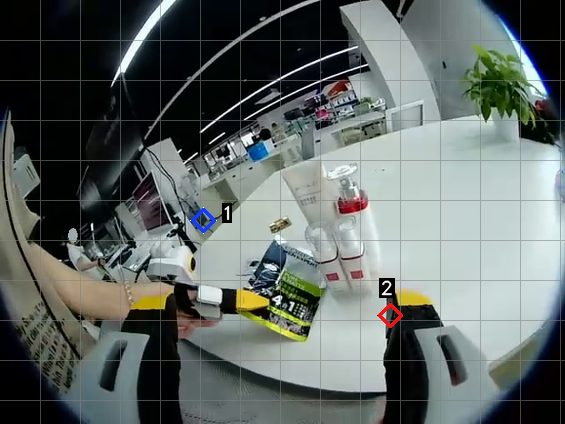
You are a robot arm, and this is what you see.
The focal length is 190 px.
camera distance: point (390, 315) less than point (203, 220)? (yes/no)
Yes
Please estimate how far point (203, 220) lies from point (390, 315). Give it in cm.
413.3
